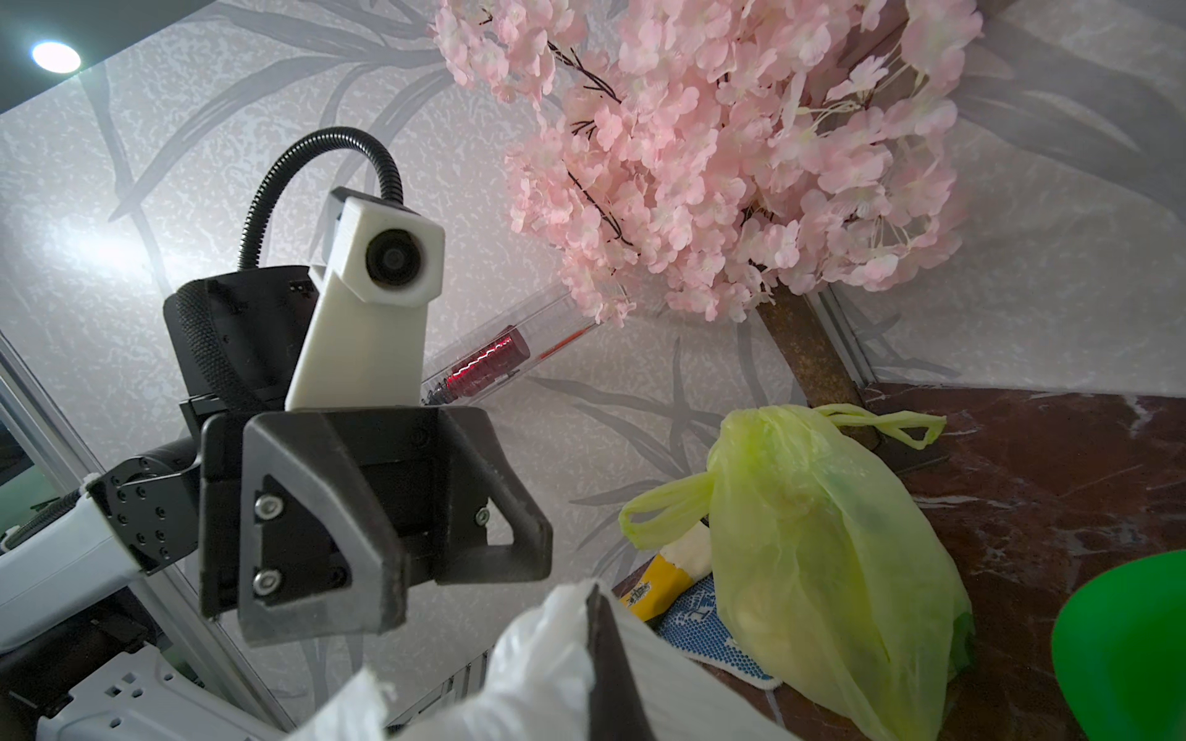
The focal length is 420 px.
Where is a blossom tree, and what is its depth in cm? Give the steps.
Position in the image: (726, 165)
Edges: (507, 162), (949, 162)
Apparent size = 949 - 507 = 442 px
Real size ≈ 43.1 cm
Distance from the camera = focal length × real size / apparent size = 420 × 43.1 / 442 = 41.0 cm
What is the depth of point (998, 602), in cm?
30.8
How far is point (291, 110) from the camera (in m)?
0.570
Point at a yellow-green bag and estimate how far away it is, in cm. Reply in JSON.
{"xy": [842, 598], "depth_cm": 29.2}
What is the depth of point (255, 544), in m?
0.125
